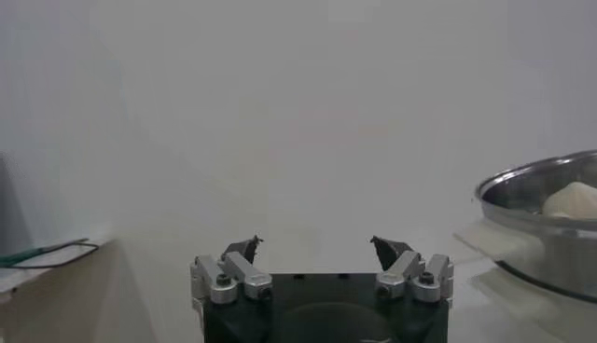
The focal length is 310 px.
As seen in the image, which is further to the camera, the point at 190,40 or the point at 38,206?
the point at 38,206

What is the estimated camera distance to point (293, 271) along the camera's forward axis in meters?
0.681

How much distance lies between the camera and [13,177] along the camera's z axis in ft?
2.188

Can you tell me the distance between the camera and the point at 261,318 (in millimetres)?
138

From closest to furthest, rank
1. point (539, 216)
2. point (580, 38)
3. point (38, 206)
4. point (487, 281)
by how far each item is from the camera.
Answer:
point (539, 216)
point (487, 281)
point (580, 38)
point (38, 206)

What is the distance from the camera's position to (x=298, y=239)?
2.192 feet

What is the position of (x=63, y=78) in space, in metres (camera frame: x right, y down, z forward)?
(-0.490, -0.195, 0.630)

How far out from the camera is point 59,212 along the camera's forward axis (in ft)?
2.214

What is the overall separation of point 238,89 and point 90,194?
1.311ft

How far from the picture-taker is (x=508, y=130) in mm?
617

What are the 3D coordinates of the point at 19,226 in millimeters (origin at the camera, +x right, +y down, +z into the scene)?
(-633, 122, 685)

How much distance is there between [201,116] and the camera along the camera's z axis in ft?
2.072

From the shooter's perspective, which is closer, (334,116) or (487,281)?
(487,281)

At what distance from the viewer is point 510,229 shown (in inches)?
12.32

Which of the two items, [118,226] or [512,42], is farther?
[118,226]

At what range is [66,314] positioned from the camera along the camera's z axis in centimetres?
72.0

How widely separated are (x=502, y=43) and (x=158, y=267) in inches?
33.74

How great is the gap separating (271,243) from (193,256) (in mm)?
179

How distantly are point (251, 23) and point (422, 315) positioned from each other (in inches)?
23.80

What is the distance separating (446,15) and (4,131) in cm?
94.3

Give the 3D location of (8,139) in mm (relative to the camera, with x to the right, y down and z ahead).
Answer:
(-626, -72, 654)

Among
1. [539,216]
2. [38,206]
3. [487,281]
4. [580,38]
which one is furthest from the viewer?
[38,206]

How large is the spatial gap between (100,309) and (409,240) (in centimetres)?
72.9
